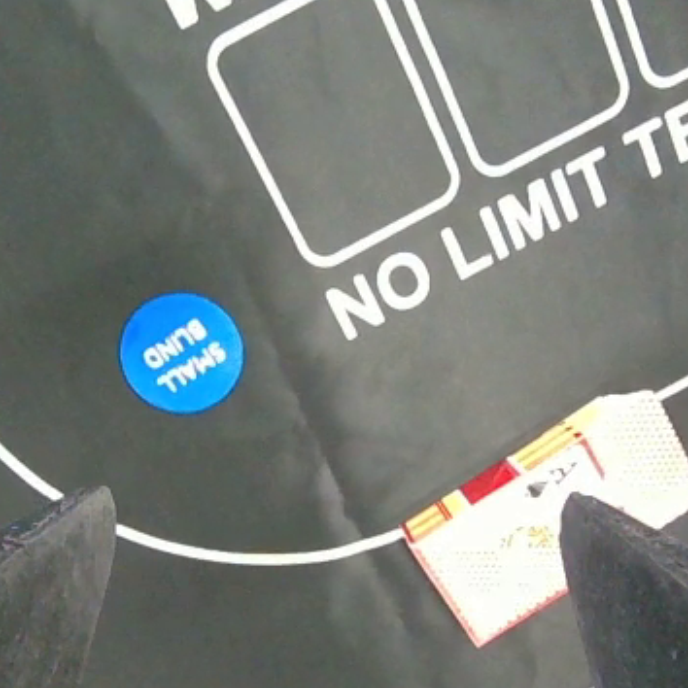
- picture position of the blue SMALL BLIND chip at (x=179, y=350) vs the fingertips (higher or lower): Higher.
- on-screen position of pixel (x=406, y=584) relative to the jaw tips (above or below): Below.
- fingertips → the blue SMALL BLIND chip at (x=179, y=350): 18.0 centimeters.
